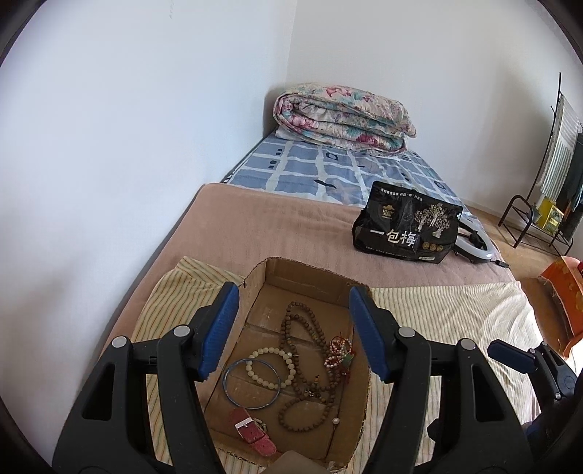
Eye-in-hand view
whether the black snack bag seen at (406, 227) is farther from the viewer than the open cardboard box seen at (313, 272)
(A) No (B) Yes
B
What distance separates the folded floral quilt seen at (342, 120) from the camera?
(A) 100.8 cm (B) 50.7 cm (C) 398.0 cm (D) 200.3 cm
A
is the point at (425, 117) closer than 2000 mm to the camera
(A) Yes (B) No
A
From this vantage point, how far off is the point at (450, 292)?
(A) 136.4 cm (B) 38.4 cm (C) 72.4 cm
B
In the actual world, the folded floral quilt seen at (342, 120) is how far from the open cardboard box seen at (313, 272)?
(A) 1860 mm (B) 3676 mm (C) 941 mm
C
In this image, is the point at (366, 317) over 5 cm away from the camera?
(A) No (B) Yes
B
